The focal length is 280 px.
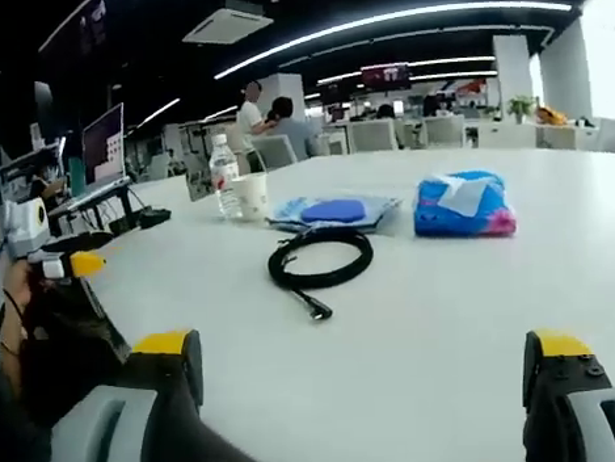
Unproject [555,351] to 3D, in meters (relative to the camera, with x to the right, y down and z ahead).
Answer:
(0.084, 0.046, 0.061)

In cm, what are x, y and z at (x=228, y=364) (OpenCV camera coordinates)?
(-6.8, 10.8, 20.3)

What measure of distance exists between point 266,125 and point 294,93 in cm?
332.4

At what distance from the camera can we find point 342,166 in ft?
3.237

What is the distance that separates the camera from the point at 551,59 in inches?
113.51

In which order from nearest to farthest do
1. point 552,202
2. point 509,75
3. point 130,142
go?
1. point 552,202
2. point 509,75
3. point 130,142

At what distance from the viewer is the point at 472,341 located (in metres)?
0.166

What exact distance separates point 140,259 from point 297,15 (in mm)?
4435

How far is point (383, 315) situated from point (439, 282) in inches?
2.75

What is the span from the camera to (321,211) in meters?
0.460

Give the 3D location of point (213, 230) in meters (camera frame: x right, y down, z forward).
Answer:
(-0.196, 0.001, 0.552)

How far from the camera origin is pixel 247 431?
0.141 m

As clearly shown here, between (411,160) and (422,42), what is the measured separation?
5.387 metres

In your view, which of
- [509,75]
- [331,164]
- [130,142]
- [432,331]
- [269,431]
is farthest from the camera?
[130,142]

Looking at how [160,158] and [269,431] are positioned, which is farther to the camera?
[160,158]

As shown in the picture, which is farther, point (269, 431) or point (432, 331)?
point (432, 331)

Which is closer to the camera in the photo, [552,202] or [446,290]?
[446,290]

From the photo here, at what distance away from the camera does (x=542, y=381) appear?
5.4 cm

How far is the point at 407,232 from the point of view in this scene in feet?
1.190

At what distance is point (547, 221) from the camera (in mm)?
286

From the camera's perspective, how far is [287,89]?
5.334 metres

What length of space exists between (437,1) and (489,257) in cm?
461.3

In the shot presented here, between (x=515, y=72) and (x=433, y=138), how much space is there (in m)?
3.360
